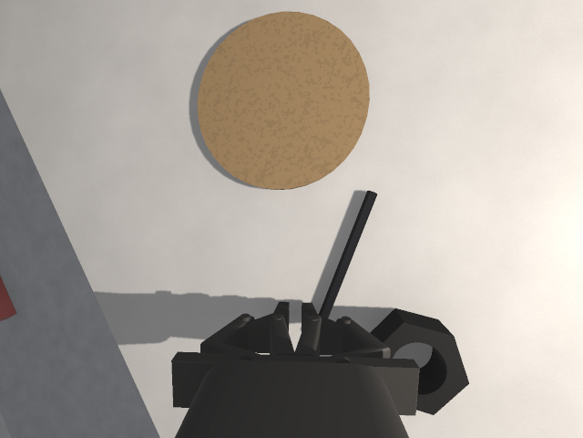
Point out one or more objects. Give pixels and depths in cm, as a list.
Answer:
- nut (438, 369): 13.6 cm
- coaster (283, 100): 15.4 cm

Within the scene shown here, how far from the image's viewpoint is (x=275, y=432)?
0.07 meters

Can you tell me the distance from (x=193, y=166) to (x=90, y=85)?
88 mm

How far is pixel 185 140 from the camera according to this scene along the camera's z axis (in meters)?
0.17

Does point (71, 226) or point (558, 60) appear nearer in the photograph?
point (558, 60)

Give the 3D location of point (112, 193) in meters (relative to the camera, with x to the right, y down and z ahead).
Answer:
(-0.114, -0.016, 0.177)

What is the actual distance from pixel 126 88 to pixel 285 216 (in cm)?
12.9

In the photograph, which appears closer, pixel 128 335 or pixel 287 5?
pixel 287 5

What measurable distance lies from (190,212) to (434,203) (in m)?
0.14

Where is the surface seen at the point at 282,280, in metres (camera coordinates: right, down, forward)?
(-0.005, 0.035, 0.160)

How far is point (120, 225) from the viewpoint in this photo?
177 mm

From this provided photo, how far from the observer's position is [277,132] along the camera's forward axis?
15.5 cm

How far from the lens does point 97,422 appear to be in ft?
3.51

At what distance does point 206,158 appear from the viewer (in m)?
0.17

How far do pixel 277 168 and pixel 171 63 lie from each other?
0.09 m

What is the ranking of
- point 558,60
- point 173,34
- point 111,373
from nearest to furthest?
point 558,60, point 173,34, point 111,373

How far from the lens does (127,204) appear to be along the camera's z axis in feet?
0.58

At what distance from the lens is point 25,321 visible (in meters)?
1.11
